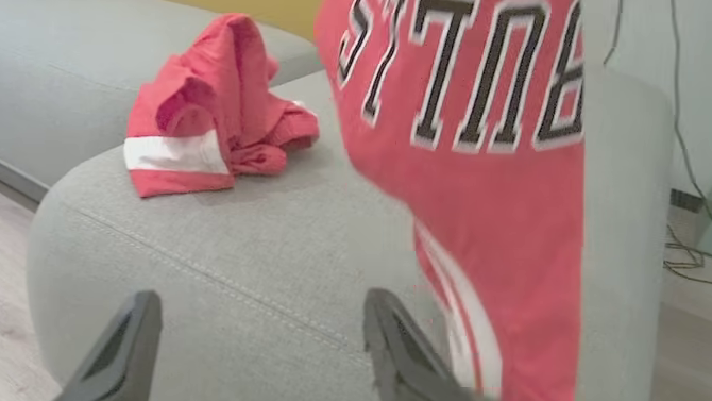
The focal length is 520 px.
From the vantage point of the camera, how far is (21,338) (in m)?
0.700

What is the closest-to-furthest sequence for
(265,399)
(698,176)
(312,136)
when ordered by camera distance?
1. (265,399)
2. (312,136)
3. (698,176)

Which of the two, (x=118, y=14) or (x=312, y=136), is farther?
(x=118, y=14)

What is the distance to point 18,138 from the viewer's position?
883mm

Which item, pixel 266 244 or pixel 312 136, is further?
pixel 312 136

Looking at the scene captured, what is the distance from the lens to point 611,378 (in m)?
0.372

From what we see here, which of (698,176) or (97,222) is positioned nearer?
(97,222)

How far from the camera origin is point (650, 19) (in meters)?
1.353

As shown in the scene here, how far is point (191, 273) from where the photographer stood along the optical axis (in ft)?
1.310

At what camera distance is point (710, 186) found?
139.1 cm

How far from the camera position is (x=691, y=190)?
1.425m

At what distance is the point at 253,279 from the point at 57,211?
230 millimetres

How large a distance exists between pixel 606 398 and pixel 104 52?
2.739 ft

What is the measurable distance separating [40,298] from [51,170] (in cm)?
45.3

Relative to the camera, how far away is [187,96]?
402 millimetres

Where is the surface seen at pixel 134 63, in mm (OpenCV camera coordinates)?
(-354, -221, 804)

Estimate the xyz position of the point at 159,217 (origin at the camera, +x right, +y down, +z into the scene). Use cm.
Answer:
(-17.3, 1.4, 43.8)

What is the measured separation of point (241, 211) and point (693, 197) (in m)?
1.362

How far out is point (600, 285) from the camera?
43.4 centimetres

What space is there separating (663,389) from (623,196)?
0.490 meters

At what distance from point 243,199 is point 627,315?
1.054 feet

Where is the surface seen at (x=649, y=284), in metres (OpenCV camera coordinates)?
(0.252, 0.074, 0.483)

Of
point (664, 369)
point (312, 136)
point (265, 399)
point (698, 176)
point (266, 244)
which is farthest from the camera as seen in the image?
point (698, 176)
